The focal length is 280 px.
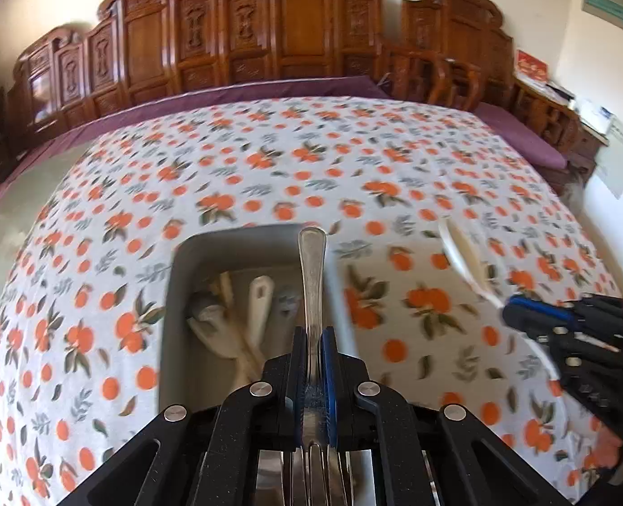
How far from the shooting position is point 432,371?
0.194m

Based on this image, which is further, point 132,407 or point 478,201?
point 478,201

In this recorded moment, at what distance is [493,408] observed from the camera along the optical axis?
6.59 inches

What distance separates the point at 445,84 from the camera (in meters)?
0.604

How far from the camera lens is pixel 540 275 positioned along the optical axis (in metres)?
0.258

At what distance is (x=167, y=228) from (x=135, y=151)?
26.1 centimetres

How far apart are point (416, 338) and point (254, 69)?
3.942ft

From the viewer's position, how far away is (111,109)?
93.4 centimetres

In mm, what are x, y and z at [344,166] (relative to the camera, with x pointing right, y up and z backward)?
(45, 120, -369)

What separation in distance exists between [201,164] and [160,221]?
0.120m

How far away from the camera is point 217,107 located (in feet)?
1.724

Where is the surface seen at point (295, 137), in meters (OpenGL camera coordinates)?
(-0.027, 0.186, -0.419)

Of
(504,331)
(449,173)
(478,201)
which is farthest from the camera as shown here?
(449,173)

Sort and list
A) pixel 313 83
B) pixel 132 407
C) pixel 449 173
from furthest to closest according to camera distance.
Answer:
pixel 313 83, pixel 449 173, pixel 132 407

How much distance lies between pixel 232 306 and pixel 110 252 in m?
0.187

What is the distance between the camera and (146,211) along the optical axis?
30.7 cm

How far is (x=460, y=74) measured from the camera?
2.177 feet

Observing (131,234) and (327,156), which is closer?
(131,234)

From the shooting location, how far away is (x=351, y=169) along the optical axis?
362mm

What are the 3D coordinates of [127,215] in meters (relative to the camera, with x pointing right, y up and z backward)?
(-0.241, 0.052, -0.303)

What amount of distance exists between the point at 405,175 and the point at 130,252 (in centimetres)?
36.5

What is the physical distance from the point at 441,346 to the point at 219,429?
0.668ft

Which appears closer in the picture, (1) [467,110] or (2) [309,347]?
(2) [309,347]
